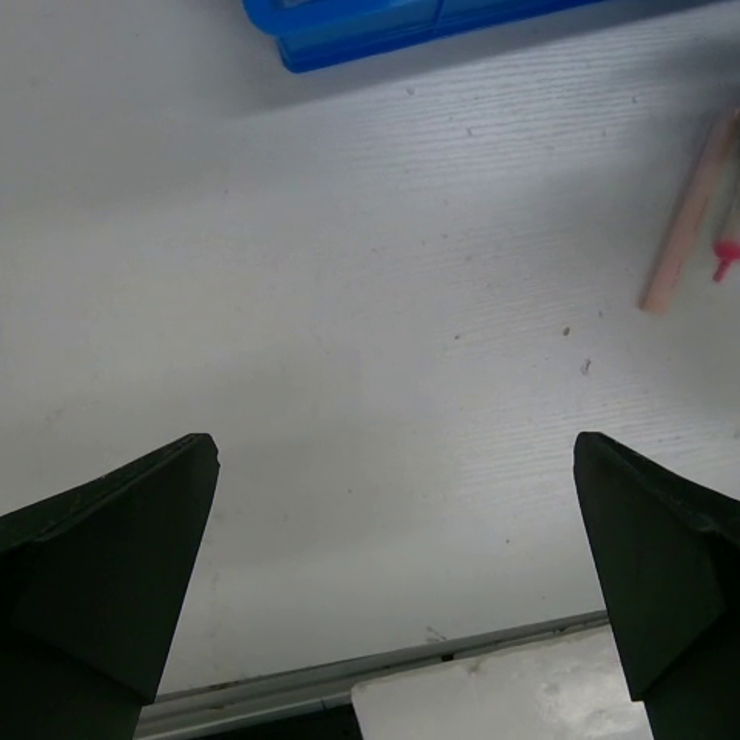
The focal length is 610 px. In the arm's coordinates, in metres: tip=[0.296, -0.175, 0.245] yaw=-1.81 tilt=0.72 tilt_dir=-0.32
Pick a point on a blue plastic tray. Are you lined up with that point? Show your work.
Blue plastic tray: at (353, 39)
Spot straight below the gripper: (378, 339)
Gap right in the picture ~ -0.011 m
Gap up in the picture ~ 0.162 m
Picture right, in the arm's axes = (cos(yaw), sin(yaw)) = (cos(-1.81), sin(-1.81)) = (-0.237, -0.972)
Picture up, in the arm's axes = (-sin(yaw), cos(yaw)) = (0.972, -0.237)
Move = gap right * picture right + gap up * picture up = -0.011 * (-0.237, -0.972) + 0.162 * (0.972, -0.237) = (0.160, -0.028) m
Target = tip + move = (0.296, -0.175) + (0.160, -0.028) = (0.456, -0.203) m
Distance to move = sqrt(0.160**2 + (-0.028)**2) = 0.162 m
Lined up (within 0.02 m)? 0.162 >= 0.02, so no
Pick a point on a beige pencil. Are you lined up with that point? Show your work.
Beige pencil: at (726, 130)
Spot straight below the gripper: (378, 339)
Gap right in the picture ~ 0.214 m
Gap up in the picture ~ 0.125 m
Picture right, in the arm's axes = (cos(yaw), sin(yaw)) = (cos(-1.81), sin(-1.81)) = (-0.237, -0.972)
Picture up, in the arm's axes = (-sin(yaw), cos(yaw)) = (0.972, -0.237)
Move = gap right * picture right + gap up * picture up = 0.214 * (-0.237, -0.972) + 0.125 * (0.972, -0.237) = (0.071, -0.238) m
Target = tip + move = (0.296, -0.175) + (0.071, -0.238) = (0.367, -0.413) m
Distance to move = sqrt(0.071**2 + (-0.238)**2) = 0.248 m
Lined up (within 0.02 m)? 0.248 >= 0.02, so no
